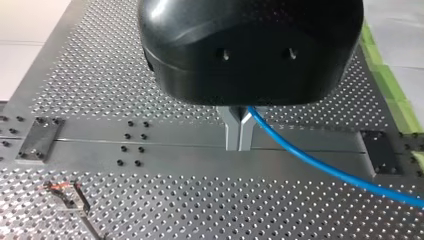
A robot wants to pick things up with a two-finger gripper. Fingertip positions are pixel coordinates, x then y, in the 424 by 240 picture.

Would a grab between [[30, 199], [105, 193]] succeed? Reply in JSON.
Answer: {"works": true}

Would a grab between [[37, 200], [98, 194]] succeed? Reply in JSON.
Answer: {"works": true}

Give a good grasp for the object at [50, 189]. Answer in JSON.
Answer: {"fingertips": [[35, 202], [100, 193]]}

